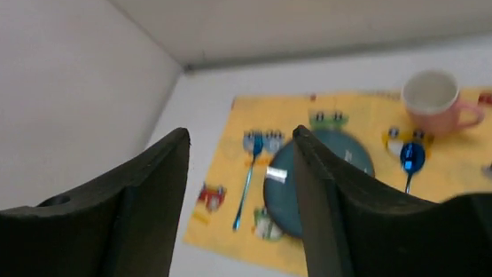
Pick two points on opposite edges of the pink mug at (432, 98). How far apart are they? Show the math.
Real size ≈ 11.9 cm
Opposite edges: (413, 75), (459, 130)
Size in the image = √((459 - 413)² + (130 - 75)²) = 72 px
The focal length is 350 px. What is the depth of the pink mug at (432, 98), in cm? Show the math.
Distance = focal length × real size / size in the image = 350 × 11.9 / 72 = 57.8 cm
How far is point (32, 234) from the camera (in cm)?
4.6
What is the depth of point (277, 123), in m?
0.839
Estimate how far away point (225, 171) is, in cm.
83.0
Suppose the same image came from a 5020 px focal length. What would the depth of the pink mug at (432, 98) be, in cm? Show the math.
Distance = focal length × real size / size in the image = 5020 × 11.9 / 72 = 829.7 cm
